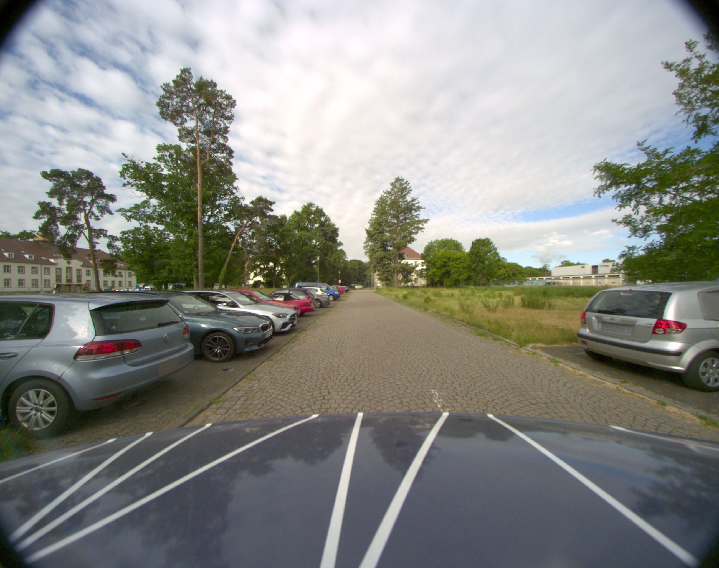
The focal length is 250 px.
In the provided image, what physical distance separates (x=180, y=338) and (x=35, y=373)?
146cm

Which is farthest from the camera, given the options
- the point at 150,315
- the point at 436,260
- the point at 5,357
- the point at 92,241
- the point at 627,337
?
the point at 436,260

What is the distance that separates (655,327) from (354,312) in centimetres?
1281

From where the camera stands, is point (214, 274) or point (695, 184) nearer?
point (695, 184)

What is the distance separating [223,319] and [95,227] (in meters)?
58.2

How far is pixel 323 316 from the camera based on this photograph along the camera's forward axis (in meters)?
14.2

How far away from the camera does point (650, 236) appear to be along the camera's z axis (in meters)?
8.61

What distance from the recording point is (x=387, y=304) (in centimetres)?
1951

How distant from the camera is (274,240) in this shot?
62.8 metres

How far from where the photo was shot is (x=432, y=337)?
7.69m

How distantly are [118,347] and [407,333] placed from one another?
273 inches

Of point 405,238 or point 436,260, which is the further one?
point 436,260

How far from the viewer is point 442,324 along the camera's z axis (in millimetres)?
10424

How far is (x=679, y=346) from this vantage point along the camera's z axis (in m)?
3.46

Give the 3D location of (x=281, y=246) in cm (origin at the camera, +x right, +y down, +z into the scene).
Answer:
(-2051, -1021, 6493)

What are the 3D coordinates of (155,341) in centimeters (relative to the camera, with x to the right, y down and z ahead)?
(-271, 72, 333)

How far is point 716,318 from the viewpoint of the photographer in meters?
3.52

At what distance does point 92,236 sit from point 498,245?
76.3m

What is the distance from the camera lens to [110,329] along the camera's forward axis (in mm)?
3152

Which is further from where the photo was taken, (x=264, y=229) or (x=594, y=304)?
(x=264, y=229)

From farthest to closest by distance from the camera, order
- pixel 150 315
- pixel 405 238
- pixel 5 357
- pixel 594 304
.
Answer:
pixel 405 238 > pixel 594 304 > pixel 150 315 > pixel 5 357

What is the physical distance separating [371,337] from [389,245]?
66.4 meters

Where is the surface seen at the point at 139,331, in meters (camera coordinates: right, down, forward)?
(-3.41, 0.68, 3.89)
